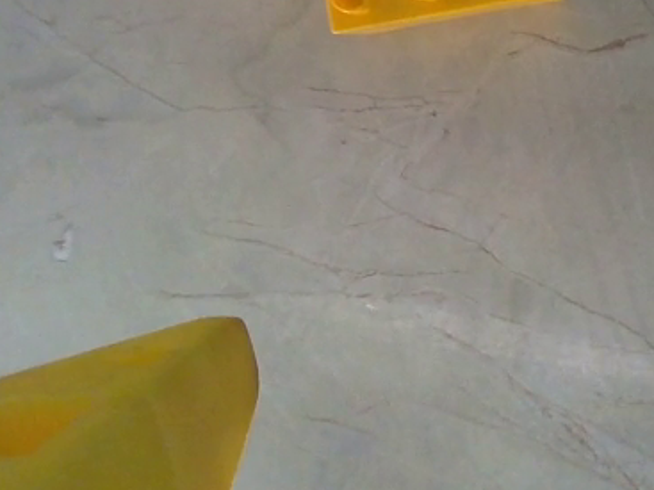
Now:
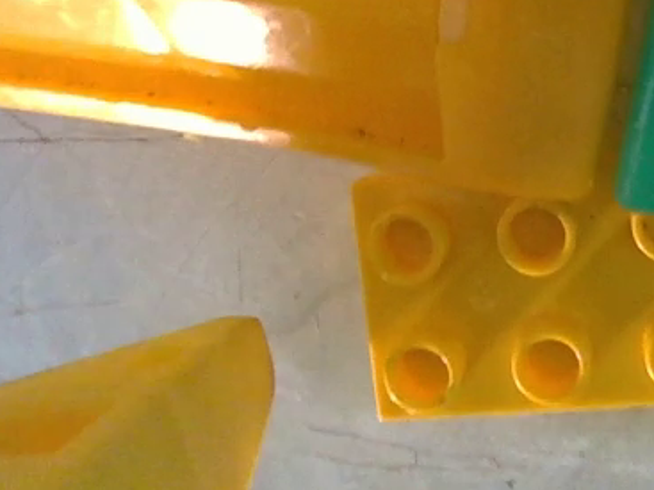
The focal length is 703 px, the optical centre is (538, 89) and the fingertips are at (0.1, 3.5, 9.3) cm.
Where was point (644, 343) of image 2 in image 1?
out of view
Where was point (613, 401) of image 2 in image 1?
[470, 5]
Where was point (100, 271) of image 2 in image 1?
out of view
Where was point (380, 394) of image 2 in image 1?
[331, 11]
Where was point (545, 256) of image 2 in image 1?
out of view
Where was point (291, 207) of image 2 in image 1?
out of view
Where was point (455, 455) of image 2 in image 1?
[398, 97]
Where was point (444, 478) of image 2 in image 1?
[393, 114]
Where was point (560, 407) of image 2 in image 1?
[437, 8]
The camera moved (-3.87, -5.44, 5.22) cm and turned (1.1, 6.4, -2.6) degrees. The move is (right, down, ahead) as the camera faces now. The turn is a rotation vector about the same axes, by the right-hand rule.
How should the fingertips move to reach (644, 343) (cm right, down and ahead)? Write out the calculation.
Match in image 1: out of view, so can't triangulate
Depth by eye ~ 8.4 cm
Right of the camera = (x - centre x) * depth / focal length = (644 - 538) * 8.4 / 703 = 1.3 cm
Down from the camera = (y - centre y) * depth / focal length = (343 - 89) * 8.4 / 703 = 3.0 cm
From the fingertips = (right, down, depth) - fingertips = (1.3, 3.0, 8.4) - (0.1, 3.5, 9.3) = (1.2, -0.5, -0.9) cm
If I closed now, would that point be between the fingertips? yes
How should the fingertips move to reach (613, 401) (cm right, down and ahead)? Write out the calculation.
Match in image 1: (470, 5)
Lens distortion: small
Without the rotation = (470, 5) rotated by (-1.1, -6.4, 2.6) degrees = (393, 13)
Parallax in y = 13 - 401 = -388 px
Pixels from centre = 13 - 89 = -76 px
Depth = (focal length * move down - pixels from centre * move ahead) / parallax = (703 * (-5.44) - (-76) * 5.22) / (-388) = (-3824.32 - (-396.72)) / (-388) = -3427.6 / (-388) = 8.8 cm
Right of the camera = (x - centre x) * depth / focal length = (613 - 538) * 8.8 / 703 = 0.9 cm
Down from the camera = (y - centre y) * depth / focal length = (401 - 89) * 8.8 / 703 = 3.9 cm
From the fingertips = (right, down, depth) - fingertips = (0.9, 3.9, 8.8) - (0.1, 3.5, 9.3) = (0.8, 0.4, -0.5) cm
If I closed now, would that point be between the fingertips? yes
